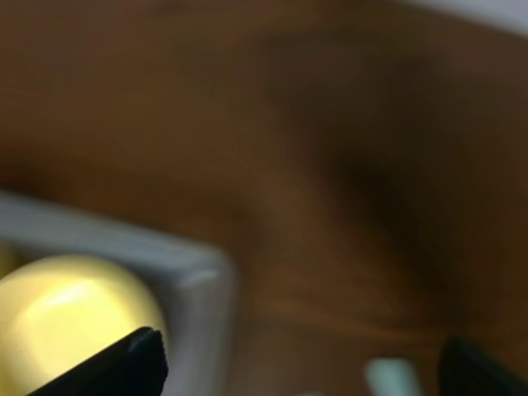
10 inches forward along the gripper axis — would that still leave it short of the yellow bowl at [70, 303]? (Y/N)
N
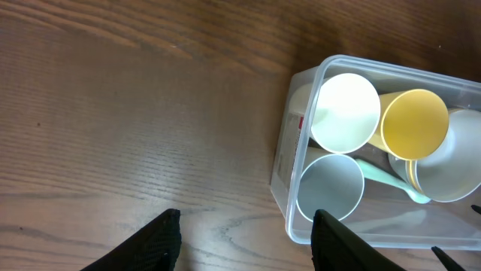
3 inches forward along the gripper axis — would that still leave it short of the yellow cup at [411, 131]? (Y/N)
Y
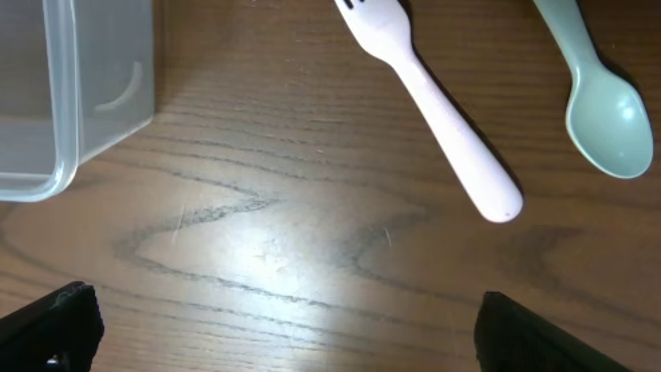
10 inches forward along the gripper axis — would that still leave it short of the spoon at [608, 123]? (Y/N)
N
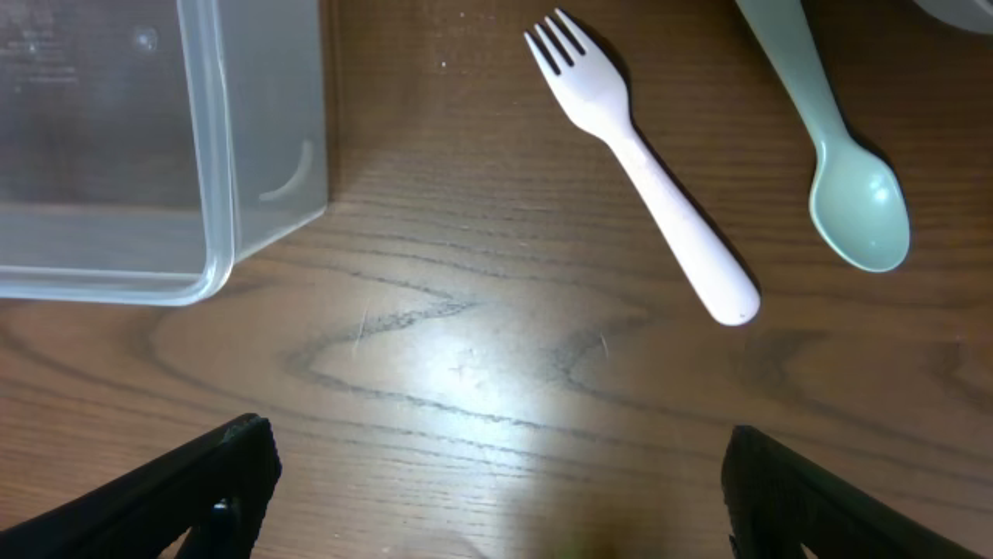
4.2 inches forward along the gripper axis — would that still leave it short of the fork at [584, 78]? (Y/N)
Y
